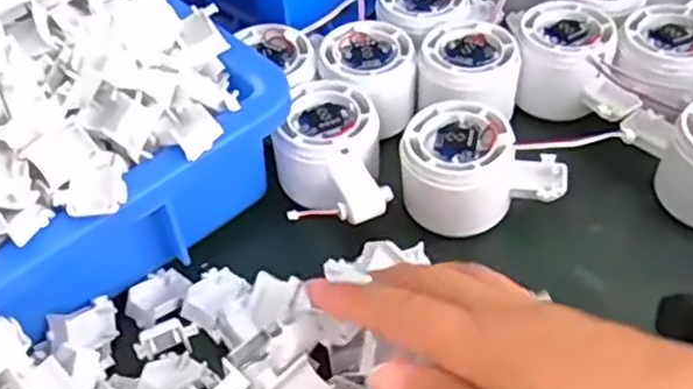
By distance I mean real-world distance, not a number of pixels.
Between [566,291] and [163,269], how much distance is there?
213 mm

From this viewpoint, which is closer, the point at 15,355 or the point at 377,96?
the point at 15,355

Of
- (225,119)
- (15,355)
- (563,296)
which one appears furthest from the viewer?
(563,296)

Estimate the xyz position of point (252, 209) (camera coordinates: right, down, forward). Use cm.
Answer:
(-5.4, 0.8, 42.1)

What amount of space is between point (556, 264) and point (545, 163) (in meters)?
0.05

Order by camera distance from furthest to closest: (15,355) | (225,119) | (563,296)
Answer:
(563,296) → (225,119) → (15,355)

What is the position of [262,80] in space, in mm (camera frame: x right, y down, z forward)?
(-42, -57, 371)

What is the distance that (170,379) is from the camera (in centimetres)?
34.1

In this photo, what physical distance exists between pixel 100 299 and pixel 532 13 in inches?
11.83

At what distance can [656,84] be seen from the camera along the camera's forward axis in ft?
1.40

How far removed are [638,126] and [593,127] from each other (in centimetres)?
2.6

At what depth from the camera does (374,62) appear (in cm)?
43.4

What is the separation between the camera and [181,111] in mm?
347

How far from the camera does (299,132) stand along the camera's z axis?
15.60 inches

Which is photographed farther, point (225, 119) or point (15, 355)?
point (225, 119)

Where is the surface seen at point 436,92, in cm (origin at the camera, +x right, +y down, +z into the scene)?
(5.1, -5.8, 42.7)

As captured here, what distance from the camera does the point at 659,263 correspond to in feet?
1.29

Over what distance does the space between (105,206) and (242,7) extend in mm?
242

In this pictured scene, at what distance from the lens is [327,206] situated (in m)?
0.40

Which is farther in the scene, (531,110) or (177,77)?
(531,110)

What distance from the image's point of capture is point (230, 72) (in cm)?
38.1

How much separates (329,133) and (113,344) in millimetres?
155

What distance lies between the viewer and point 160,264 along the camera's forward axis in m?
0.39
